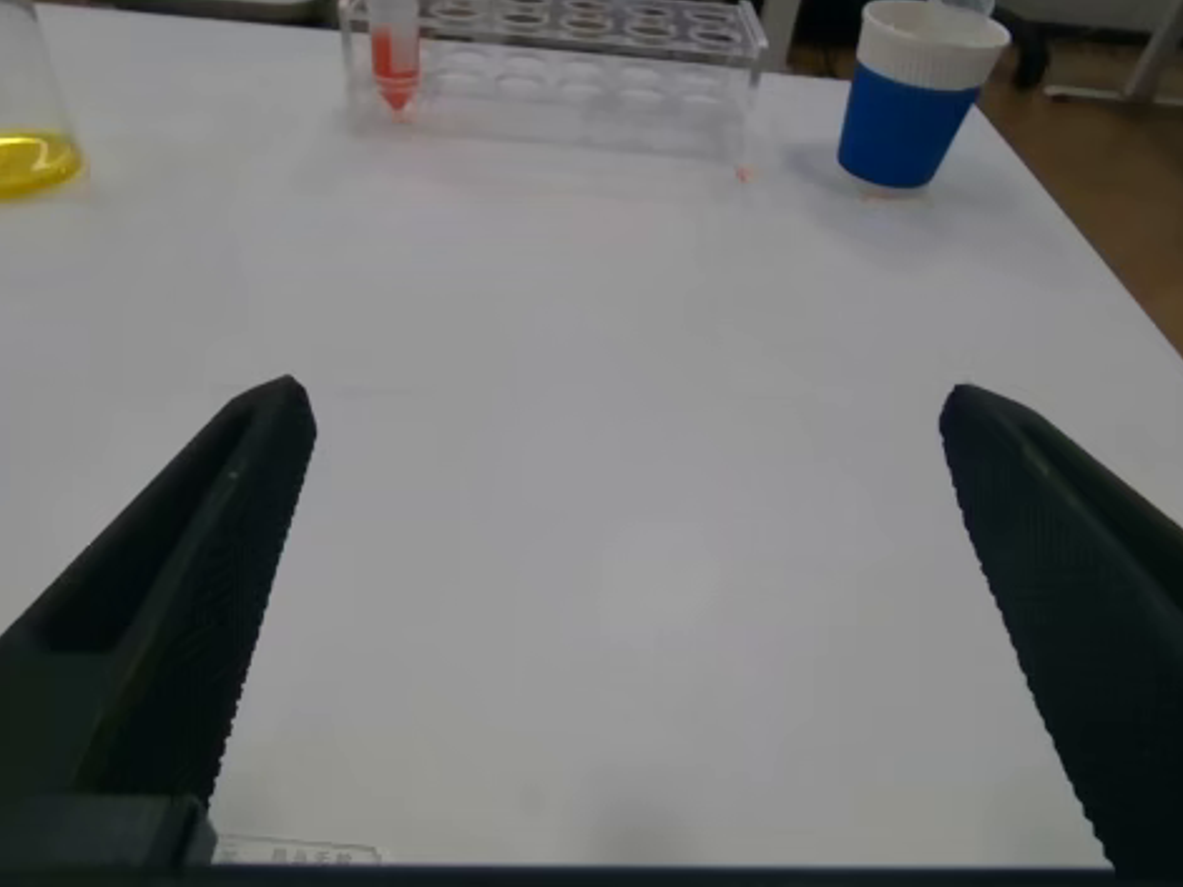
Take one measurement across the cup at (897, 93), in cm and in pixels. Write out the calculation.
Actual size ≈ 6.3 cm
Edge pixels: (852, 82), (967, 110)
Size in the image = √((967 − 852)² + (110 − 82)²) = 118 px
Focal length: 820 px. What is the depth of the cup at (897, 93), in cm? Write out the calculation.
Distance = focal length × actual size ÷ size in the image = 820 × 6.3 ÷ 118 = 43.8 cm
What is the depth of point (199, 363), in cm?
33.3
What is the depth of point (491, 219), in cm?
43.3
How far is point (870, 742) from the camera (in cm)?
23.8
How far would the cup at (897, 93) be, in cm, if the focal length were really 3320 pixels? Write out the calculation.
Distance = focal length × actual size ÷ size in the image = 3320 × 6.3 ÷ 118 = 177.3 cm
